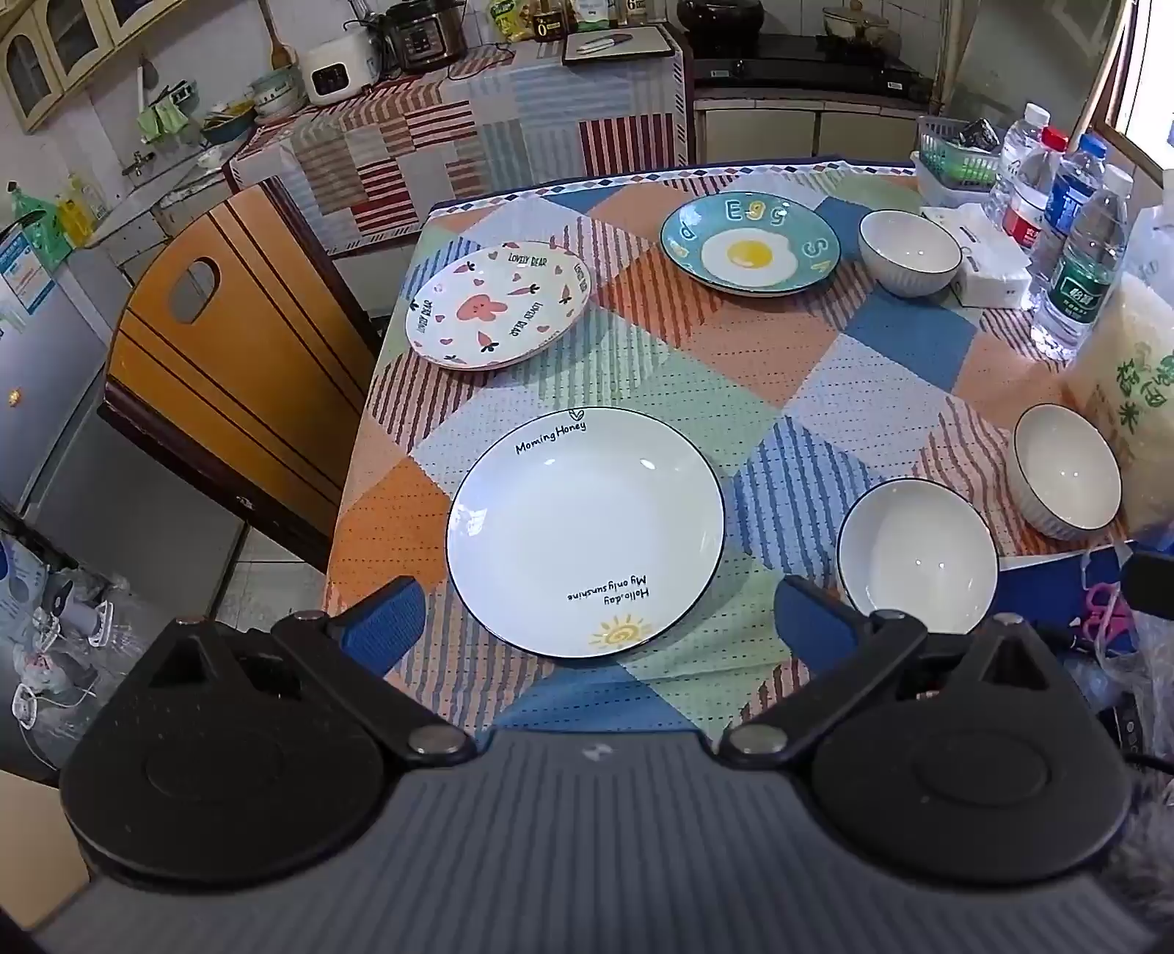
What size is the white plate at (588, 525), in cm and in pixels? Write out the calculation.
True size ≈ 19.8 cm
Opposite edges: (447, 532), (723, 532)
Size in pixels = 723 − 447 = 276 px
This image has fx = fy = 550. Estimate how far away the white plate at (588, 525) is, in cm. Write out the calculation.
Depth = focal length × true size ÷ size in pixels = 550 × 19.8 ÷ 276 = 39.5 cm
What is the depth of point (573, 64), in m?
1.069
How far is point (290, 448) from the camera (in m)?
0.637
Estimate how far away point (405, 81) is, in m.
1.222
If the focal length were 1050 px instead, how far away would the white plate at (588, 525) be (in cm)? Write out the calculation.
Depth = focal length × true size ÷ size in pixels = 1050 × 19.8 ÷ 276 = 75.3 cm
